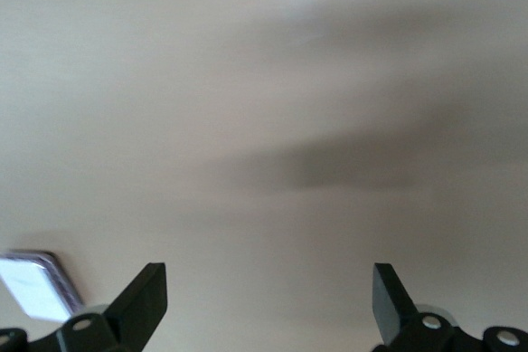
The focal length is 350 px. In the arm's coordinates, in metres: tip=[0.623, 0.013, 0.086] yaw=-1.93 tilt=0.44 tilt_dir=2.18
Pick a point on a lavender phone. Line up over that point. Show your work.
Lavender phone: at (32, 287)
Going straight down, the gripper lands at: (311, 170)
Gap right in the image ≈ -0.304 m
Gap up in the image ≈ -0.177 m
Image right, in the arm's axes = (cos(yaw), sin(yaw)) = (cos(-1.93), sin(-1.93)) = (-0.352, -0.936)
Image up, in the arm's axes = (-sin(yaw), cos(yaw)) = (0.936, -0.352)
Move = gap right × image right + gap up × image up = -0.304 × (-0.352, -0.936) + (-0.177) × (0.936, -0.352) = (-0.059, 0.347) m
Goal = tip + move = (0.623, 0.013) + (-0.059, 0.347) = (0.564, 0.360) m
Length of the move = √((-0.059)² + 0.347²) = 0.352 m
Lined up already (within 0.02 m)? 0.352 ≥ 0.02, so no
